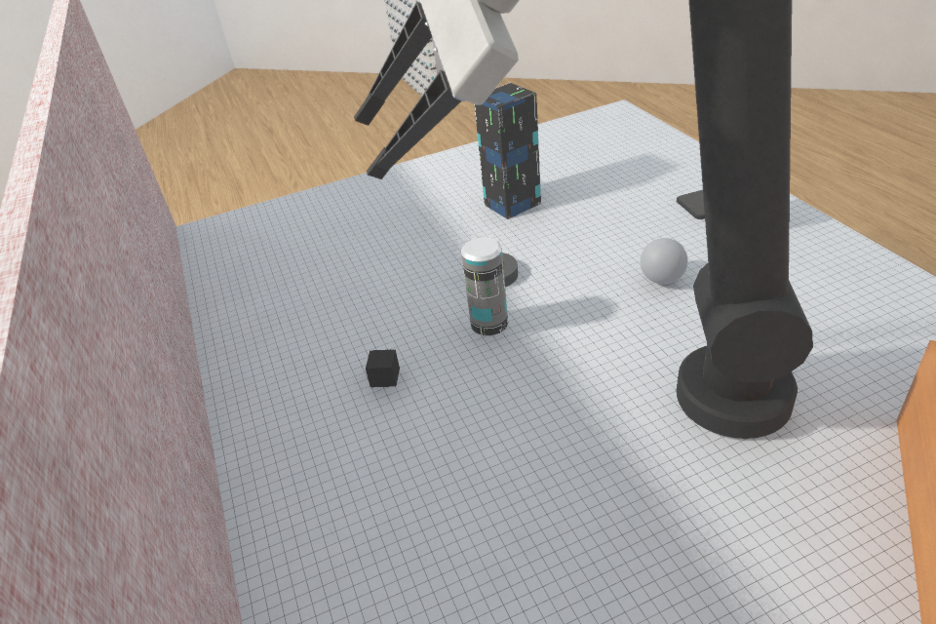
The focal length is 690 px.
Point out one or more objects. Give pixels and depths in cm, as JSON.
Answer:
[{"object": "box", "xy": [509, 150], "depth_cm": 112.4}, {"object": "cube", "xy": [382, 368], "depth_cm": 88.3}]

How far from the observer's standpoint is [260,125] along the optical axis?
365.1cm

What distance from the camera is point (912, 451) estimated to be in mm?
705

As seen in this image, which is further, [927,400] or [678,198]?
[678,198]

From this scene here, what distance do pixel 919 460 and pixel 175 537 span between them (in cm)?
68.2

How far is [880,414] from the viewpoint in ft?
2.58

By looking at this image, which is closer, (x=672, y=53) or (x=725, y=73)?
(x=725, y=73)

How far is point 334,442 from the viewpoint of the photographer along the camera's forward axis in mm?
839

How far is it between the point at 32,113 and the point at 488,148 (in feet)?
2.26

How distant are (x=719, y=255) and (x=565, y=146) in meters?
0.77

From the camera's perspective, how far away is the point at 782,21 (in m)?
0.53

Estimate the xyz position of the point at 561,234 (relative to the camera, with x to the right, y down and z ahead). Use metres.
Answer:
(0.154, -0.128, 1.143)

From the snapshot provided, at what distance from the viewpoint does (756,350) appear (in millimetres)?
708

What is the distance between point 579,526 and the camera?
71.4 centimetres

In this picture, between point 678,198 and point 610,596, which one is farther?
point 678,198

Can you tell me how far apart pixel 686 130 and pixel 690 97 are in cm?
37.4

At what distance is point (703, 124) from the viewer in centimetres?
60.5

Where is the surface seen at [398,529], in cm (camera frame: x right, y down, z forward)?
(-7.4, 23.1, 73.4)
